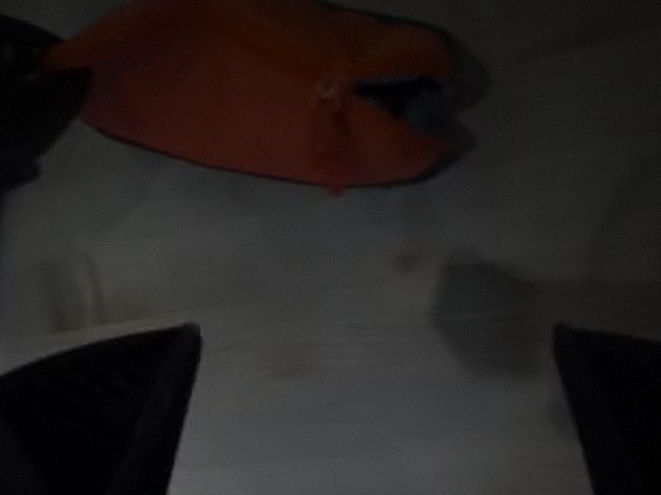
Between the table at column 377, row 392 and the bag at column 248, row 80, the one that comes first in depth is the bag.
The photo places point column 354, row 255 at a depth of 41.7 cm.
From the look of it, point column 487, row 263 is 38.8 cm from the camera.
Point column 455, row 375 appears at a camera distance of 39.5 cm.
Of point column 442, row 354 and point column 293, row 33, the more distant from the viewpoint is point column 442, row 354.
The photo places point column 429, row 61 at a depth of 33.8 cm.
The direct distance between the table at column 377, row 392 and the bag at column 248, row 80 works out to 17.4 cm.
